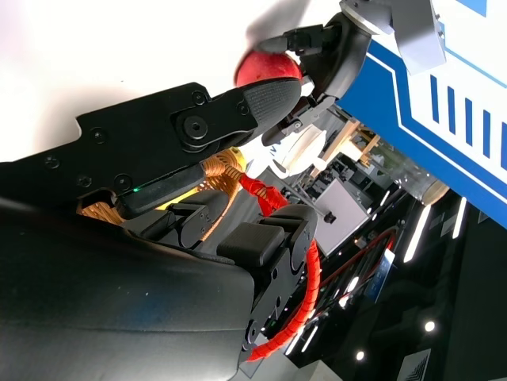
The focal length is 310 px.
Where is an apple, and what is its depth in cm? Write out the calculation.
Pixel: (265, 67)
Opposite edges: (237, 69), (297, 64)
Size in pixels = √((297 - 237)² + (69 - 64)²) = 60 px
Physical size ≈ 7.2 cm
Distance = focal length × physical size / size in pixels = 310 × 7.2 / 60 = 37.2 cm
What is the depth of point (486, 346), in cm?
248.6
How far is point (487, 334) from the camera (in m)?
2.557
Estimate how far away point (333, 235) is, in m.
1.776
